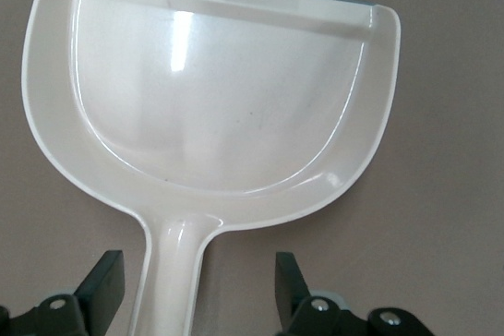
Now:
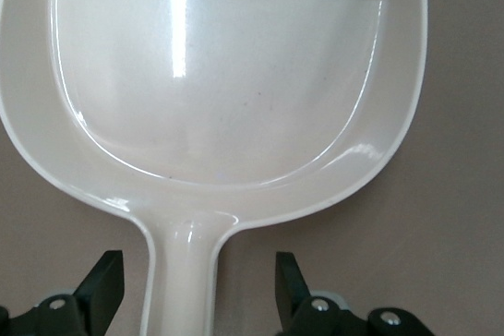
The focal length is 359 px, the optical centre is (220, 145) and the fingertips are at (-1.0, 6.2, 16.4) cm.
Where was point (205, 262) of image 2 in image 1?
[192, 257]
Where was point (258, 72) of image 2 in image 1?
[251, 95]
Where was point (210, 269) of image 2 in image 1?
[195, 263]
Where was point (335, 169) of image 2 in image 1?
[309, 185]
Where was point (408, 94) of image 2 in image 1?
[375, 129]
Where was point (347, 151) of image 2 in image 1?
[321, 171]
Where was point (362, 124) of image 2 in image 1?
[336, 148]
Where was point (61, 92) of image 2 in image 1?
[75, 96]
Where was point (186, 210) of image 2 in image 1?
[180, 210]
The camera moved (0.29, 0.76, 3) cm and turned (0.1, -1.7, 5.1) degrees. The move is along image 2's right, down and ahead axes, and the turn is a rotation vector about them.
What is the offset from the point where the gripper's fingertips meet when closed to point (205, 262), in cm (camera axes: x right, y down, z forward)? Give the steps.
Match in image 1: (192, 257)
Lens distortion: small
Corrected for the turn = (192, 257) rotated by (-0.1, 1.7, -5.1) degrees = (213, 259)
Disparity in x = 213 − 205 = 8 px, too small to triangulate
Depth by eye ≈ 16.1 cm
Right of the camera = (x − centre x) × depth / focal length = (205 − 220) × 16.1 / 359 = -0.7 cm
Down from the camera = (y − centre y) × depth / focal length = (262 − 145) × 16.1 / 359 = 5.2 cm
From the fingertips = (right, down, depth) − fingertips = (-0.7, 5.2, 16.1) − (-1.0, 6.2, 16.4) = (0.3, -1.0, -0.3) cm
Between the fingers? yes
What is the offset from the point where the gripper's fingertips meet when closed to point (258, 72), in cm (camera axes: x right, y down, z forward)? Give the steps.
Match in image 1: (251, 95)
Lens distortion: small
Corrected for the turn = (251, 95) rotated by (-0.1, 1.7, -5.1) degrees = (257, 92)
Disparity in y = 92 − 72 = 20 px
Pixels from centre = 92 − 145 = -53 px
Depth = (focal length × move down − pixels from centre × move ahead) / disparity = (359 × 0.76 − (-53) × 3) / 20 = (272.84 − (-159)) / 20 = 431.84 / 20 = 21.6 cm
Right of the camera = (x − centre x) × depth / focal length = (258 − 220) × 21.6 / 359 = 2.3 cm
Down from the camera = (y − centre y) × depth / focal length = (72 − 145) × 21.6 / 359 = -4.4 cm
From the fingertips = (right, down, depth) − fingertips = (2.3, -4.4, 21.6) − (-1.0, 6.2, 16.4) = (3.3, -10.6, 5.2) cm
Between the fingers? no
